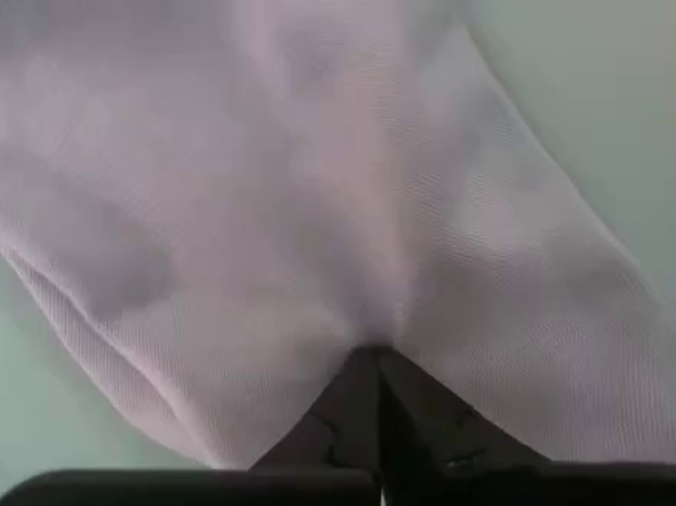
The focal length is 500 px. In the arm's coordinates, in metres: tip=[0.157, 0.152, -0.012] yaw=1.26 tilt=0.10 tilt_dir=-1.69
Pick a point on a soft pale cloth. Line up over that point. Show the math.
Soft pale cloth: at (263, 187)
Where the gripper would land: (370, 365)
Error right in the image ≈ -0.023 m
Error up in the image ≈ 0.038 m
Image right, in the arm's axes = (cos(yaw), sin(yaw)) = (cos(1.26), sin(1.26)) = (0.306, 0.952)
Image up, in the arm's axes = (-sin(yaw), cos(yaw)) = (-0.952, 0.306)
Move = error right × image right + error up × image up = -0.023 × (0.306, 0.952) + 0.038 × (-0.952, 0.306) = (-0.043, -0.010) m
New position = tip + move = (0.157, 0.152) + (-0.043, -0.010) = (0.114, 0.142) m
Distance to move = √((-0.043)² + (-0.010)²) = 0.044 m
Lined up already (within 0.02 m)? 0.044 ≥ 0.02, so no
